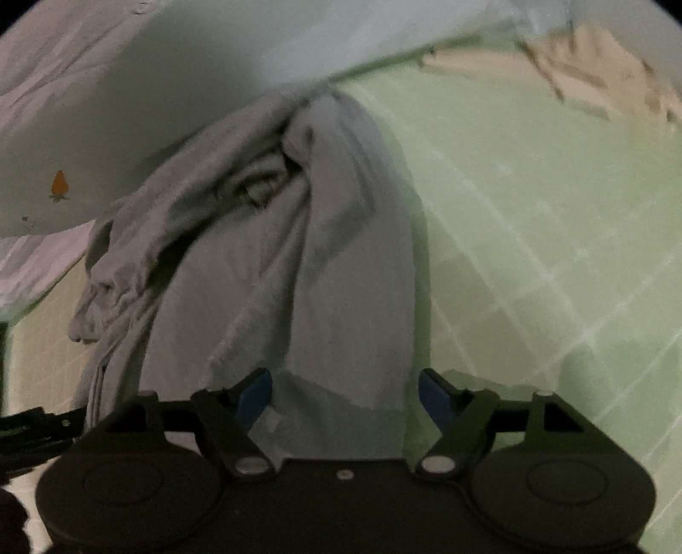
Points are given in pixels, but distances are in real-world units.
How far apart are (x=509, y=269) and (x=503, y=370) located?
0.211 feet

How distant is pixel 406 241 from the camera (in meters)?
0.188

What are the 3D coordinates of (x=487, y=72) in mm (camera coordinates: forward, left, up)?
(293, -173, 277)

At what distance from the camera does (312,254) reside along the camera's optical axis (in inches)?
7.04

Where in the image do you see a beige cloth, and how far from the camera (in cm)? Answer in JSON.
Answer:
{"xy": [576, 73], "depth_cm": 25.1}

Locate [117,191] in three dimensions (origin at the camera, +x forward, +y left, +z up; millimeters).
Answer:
(316, 301, 136)

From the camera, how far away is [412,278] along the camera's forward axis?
0.584 ft

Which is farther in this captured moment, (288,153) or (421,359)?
(288,153)

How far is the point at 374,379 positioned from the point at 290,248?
98 millimetres

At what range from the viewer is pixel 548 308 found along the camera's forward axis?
0.533 ft

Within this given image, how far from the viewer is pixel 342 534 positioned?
0.128 ft

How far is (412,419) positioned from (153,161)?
393 millimetres

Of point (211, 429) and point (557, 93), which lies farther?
point (557, 93)

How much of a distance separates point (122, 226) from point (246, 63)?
0.724 feet

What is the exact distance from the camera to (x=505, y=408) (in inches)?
3.13

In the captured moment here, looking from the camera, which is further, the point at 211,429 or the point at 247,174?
the point at 247,174

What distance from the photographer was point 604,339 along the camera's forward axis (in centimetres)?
14.3

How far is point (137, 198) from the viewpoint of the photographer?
0.844ft
